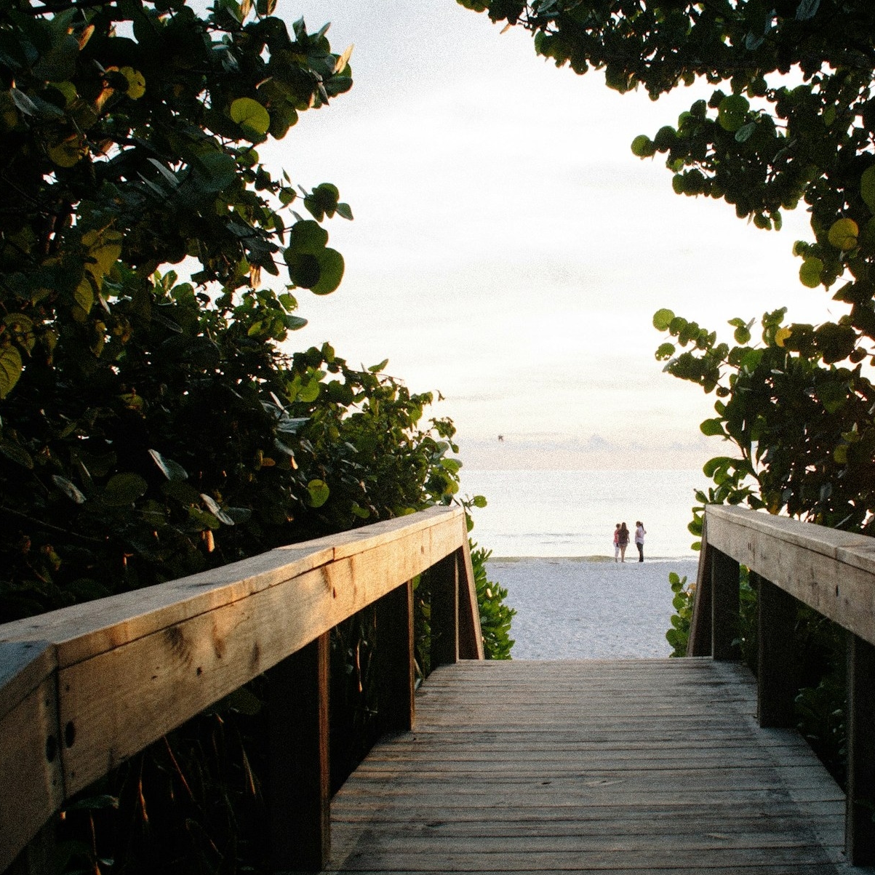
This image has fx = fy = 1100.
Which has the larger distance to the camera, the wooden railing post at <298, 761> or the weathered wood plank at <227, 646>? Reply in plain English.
The wooden railing post is further.

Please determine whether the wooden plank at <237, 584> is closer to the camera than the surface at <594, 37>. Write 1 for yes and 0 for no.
1

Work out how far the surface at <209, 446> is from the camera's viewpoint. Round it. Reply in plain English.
3.8 m.

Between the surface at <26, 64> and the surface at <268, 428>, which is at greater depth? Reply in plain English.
The surface at <268, 428>.

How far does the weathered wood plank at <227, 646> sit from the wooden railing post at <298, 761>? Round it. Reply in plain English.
Looks like 0.9 m.

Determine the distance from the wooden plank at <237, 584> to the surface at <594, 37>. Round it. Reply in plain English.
Around 2.8 m, point to point.

